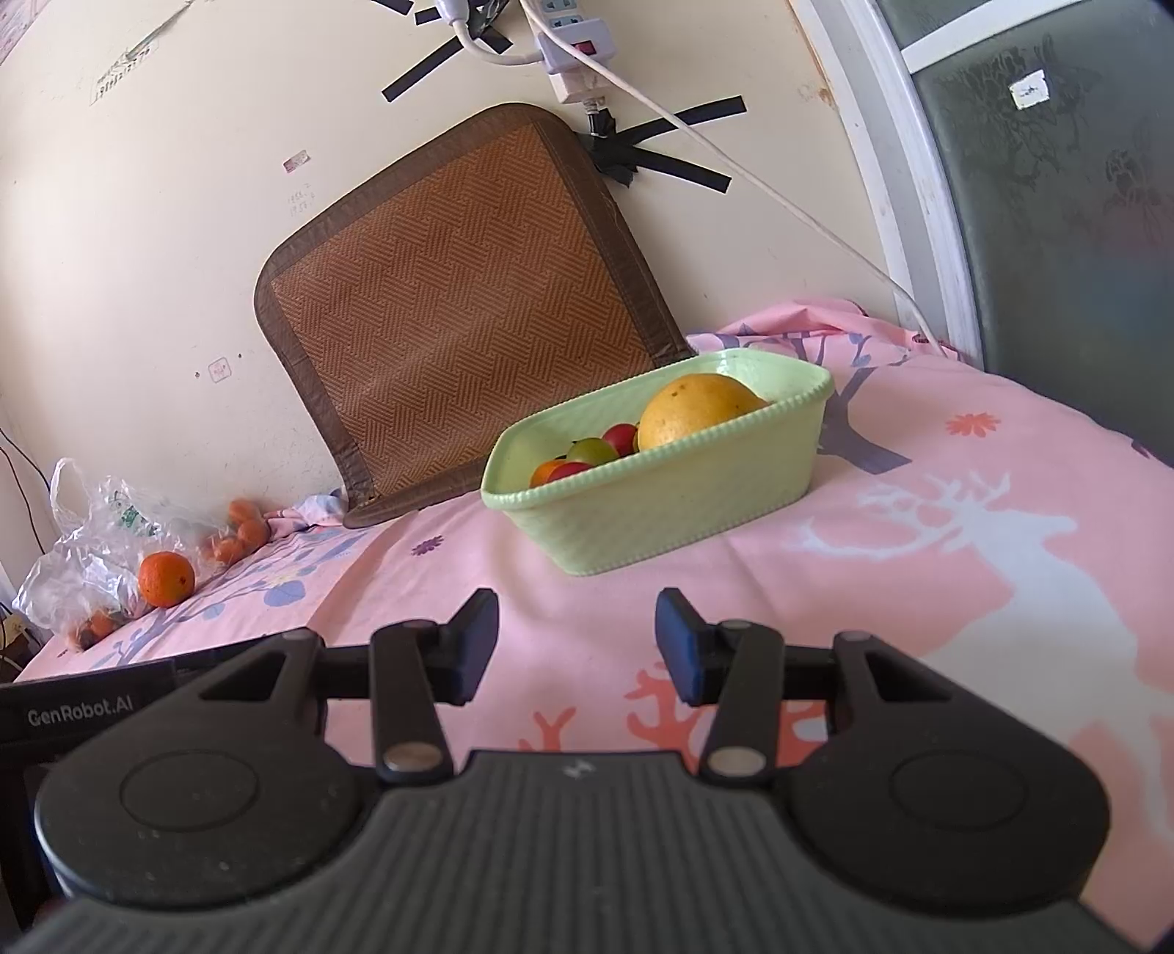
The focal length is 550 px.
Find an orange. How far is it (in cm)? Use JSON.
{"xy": [165, 574], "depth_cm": 45.7}
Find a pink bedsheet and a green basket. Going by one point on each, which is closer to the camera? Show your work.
Pink bedsheet: at (972, 521), depth ≈ 17.3 cm
Green basket: at (654, 501), depth ≈ 23.0 cm
Comparison: 17.3 < 23.0
Answer: pink bedsheet
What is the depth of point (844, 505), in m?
0.222
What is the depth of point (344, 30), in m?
0.414
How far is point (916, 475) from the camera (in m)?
0.218
